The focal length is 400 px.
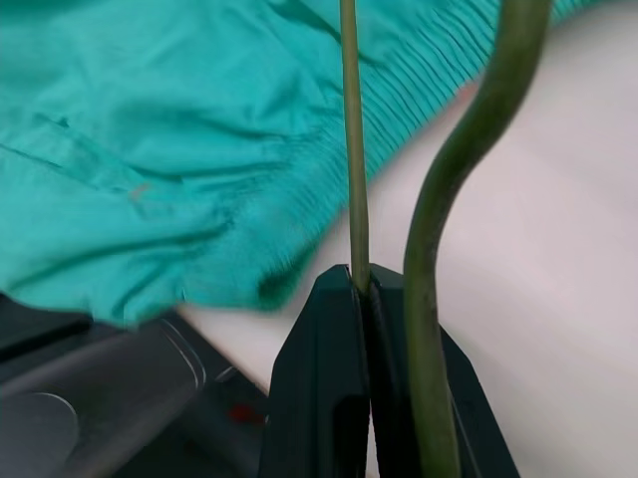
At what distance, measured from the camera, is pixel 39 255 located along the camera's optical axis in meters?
0.140

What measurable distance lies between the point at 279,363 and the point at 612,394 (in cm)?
12.7

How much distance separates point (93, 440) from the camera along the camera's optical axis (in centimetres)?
23.8

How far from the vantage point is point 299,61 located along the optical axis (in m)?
0.135

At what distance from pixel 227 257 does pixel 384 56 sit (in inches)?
3.29

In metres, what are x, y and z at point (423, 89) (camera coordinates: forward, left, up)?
(0.129, -0.035, 0.050)

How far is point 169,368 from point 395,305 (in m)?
0.278

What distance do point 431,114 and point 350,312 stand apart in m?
0.087

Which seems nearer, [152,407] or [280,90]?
[280,90]

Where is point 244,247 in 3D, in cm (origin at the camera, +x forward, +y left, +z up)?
(12.5, 2.2, -0.3)

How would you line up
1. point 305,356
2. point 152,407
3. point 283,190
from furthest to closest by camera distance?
point 152,407 → point 283,190 → point 305,356

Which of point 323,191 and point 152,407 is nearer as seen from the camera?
point 323,191

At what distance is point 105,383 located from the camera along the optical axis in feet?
0.836

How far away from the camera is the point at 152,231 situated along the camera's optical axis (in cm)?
13.1

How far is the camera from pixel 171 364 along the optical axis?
0.306 meters

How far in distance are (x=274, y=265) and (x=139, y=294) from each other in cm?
4.8

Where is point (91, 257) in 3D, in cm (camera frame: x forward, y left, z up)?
(13.9, 8.0, -0.6)

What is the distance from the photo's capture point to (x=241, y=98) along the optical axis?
134 mm

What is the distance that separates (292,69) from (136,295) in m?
0.093

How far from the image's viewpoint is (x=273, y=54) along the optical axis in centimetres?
13.7

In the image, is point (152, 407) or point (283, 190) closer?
point (283, 190)

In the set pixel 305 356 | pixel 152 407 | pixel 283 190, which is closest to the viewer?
pixel 305 356

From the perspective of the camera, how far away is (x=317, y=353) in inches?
2.55
